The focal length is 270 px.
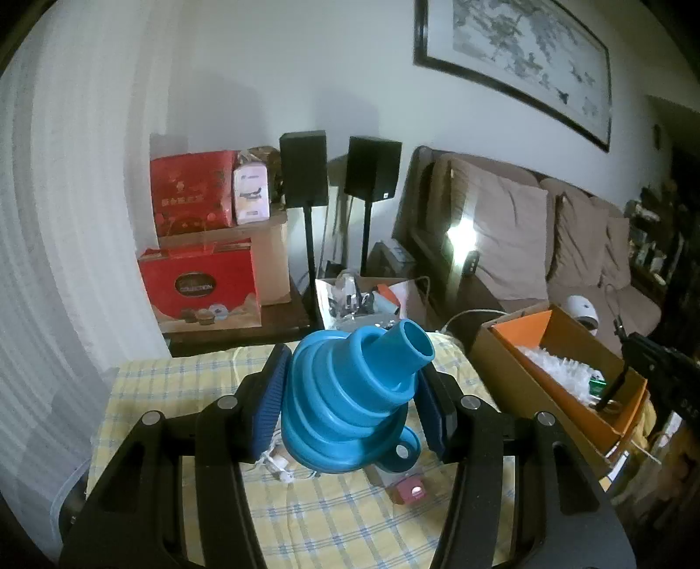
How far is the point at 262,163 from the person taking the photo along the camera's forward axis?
0.679 metres

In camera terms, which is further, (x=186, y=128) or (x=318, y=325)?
(x=186, y=128)

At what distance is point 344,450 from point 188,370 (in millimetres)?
377

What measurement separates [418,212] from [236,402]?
112.1 cm

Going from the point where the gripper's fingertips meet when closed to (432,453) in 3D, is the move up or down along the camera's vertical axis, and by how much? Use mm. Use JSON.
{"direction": "down", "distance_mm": 178}

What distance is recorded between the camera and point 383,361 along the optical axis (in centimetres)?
8.4

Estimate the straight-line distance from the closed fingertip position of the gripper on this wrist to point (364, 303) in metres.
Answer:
0.642

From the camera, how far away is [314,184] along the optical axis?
29.72 inches

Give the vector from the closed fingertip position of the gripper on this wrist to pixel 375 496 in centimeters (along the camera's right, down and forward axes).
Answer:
(3.1, 20.1, 9.7)

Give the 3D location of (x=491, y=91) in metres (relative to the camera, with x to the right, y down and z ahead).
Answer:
(0.685, -0.906, 0.911)

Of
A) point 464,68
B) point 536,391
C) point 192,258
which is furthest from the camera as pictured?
point 464,68

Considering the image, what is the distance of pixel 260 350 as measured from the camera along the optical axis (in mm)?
410

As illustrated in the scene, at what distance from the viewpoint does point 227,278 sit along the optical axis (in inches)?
24.70

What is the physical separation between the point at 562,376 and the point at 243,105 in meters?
1.228

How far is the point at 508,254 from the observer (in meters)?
0.898

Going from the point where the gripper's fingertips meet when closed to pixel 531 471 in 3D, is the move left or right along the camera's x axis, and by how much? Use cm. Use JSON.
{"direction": "right", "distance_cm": 5.1}

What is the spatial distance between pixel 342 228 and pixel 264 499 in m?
1.059

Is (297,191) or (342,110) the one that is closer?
(297,191)

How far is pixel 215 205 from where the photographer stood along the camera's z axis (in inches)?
24.13

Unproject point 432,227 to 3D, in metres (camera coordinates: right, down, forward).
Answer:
(0.333, -0.214, 1.017)

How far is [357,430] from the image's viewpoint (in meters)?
0.083

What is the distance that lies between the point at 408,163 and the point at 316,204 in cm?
52.1

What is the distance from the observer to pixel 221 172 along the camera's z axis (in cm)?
58.4

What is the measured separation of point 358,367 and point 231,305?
0.666 metres

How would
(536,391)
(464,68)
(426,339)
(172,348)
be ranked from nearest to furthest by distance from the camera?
(426,339) < (536,391) < (172,348) < (464,68)

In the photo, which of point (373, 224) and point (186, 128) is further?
point (373, 224)

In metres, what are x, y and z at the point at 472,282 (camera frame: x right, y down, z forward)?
(0.350, 0.003, 0.702)
